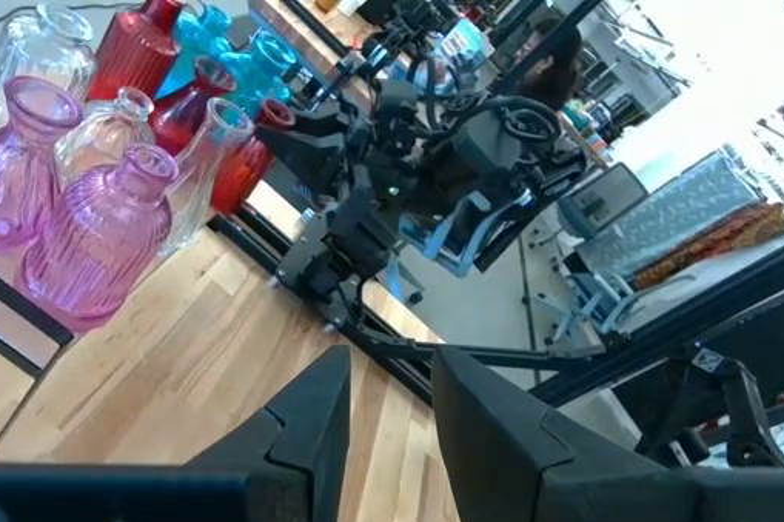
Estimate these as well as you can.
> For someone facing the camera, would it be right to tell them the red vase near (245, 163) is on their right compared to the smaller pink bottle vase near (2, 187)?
no
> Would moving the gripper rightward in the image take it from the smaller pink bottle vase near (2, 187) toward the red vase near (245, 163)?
yes
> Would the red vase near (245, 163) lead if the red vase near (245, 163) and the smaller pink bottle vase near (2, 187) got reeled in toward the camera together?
no
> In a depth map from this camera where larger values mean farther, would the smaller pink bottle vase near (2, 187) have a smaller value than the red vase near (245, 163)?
yes
